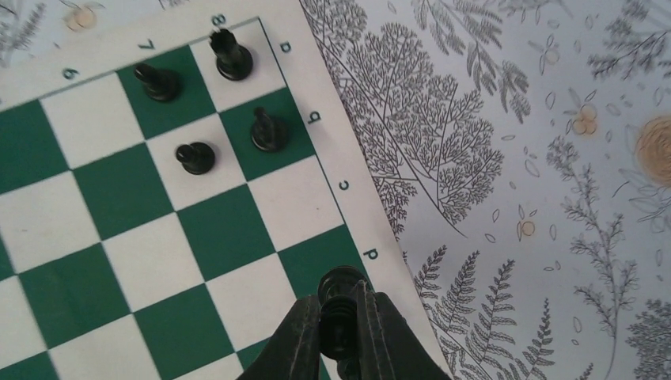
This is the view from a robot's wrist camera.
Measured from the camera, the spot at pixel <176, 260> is 0.163 m away.
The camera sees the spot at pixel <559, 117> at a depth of 0.182 m.
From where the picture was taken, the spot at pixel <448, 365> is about 0.174 m away.
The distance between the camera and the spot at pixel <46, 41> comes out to 0.161 m.
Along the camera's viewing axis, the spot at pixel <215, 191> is 0.165 m out.
